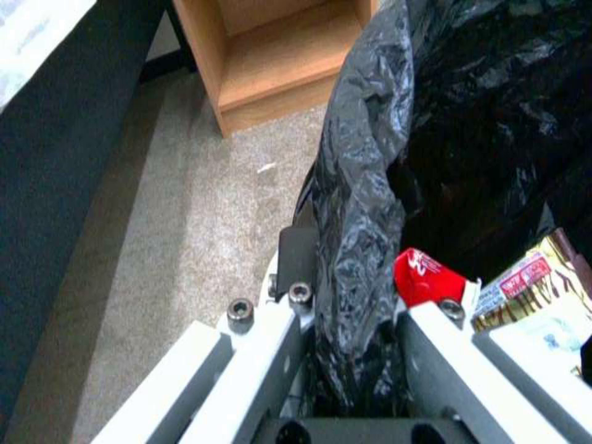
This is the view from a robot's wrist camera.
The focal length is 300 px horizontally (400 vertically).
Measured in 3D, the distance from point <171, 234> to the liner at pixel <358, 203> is 63.6 centimetres.
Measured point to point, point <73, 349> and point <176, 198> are 30.0 centimetres apart.
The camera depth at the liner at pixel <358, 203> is 8.7 centimetres.
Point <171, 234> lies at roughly 65.5 centimetres from the camera.
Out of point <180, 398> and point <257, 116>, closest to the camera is point <180, 398>.
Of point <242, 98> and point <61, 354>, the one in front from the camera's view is point <61, 354>.
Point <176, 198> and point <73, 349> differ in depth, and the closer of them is point <73, 349>.
